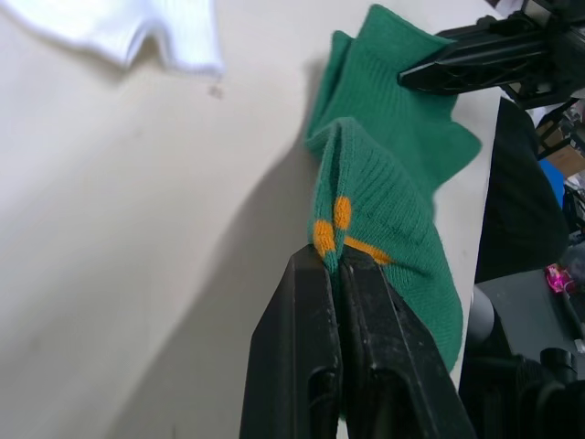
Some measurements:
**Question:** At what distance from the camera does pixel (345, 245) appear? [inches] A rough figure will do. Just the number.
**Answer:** 3

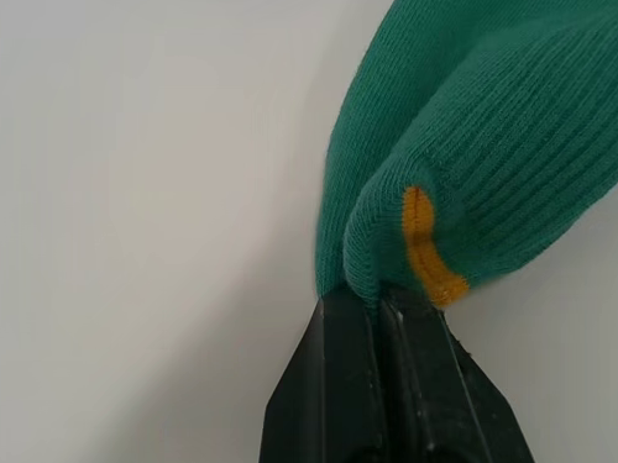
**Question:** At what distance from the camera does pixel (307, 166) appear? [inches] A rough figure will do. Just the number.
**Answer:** 4

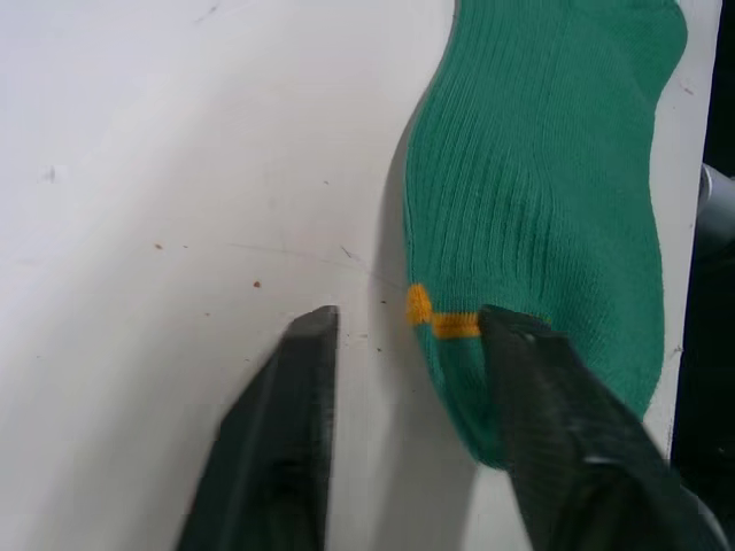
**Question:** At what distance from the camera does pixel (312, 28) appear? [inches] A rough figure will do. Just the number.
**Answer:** 5

